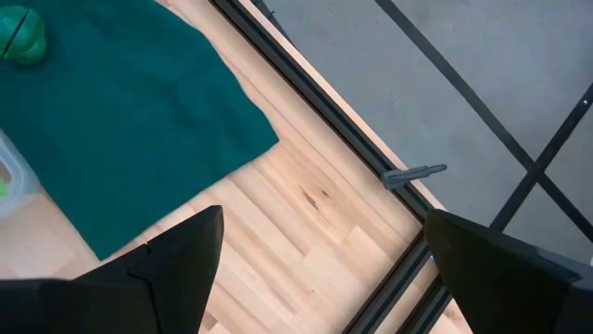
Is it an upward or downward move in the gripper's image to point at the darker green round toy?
up
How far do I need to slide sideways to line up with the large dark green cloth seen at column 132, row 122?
185 mm left
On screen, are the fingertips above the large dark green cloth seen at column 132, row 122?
no
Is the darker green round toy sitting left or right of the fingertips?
left
